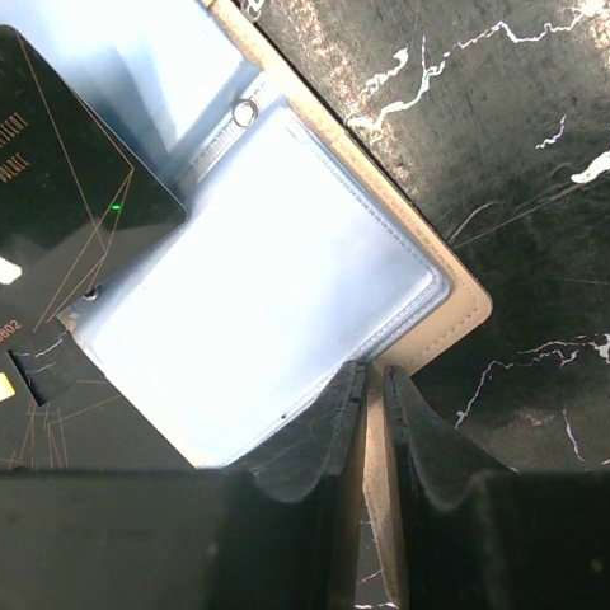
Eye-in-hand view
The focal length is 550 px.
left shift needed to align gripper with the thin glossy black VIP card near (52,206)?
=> yes
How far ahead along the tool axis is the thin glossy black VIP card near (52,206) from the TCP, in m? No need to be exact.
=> Approximately 0.02 meters.
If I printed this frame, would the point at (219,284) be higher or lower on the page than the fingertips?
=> Higher.
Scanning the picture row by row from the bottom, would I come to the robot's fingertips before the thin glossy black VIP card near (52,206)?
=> Yes.
